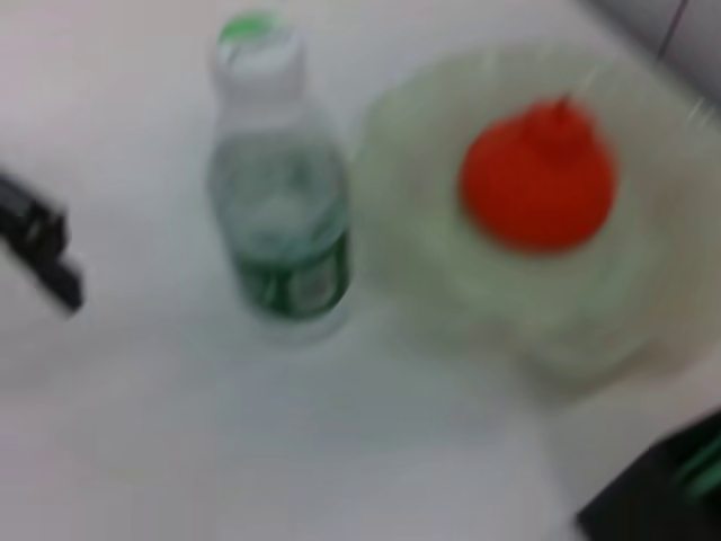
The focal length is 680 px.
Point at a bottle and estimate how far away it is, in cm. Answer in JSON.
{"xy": [278, 194], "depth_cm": 26.5}
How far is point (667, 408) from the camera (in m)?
0.340
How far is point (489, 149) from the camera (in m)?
0.375
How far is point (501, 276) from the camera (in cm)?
37.9
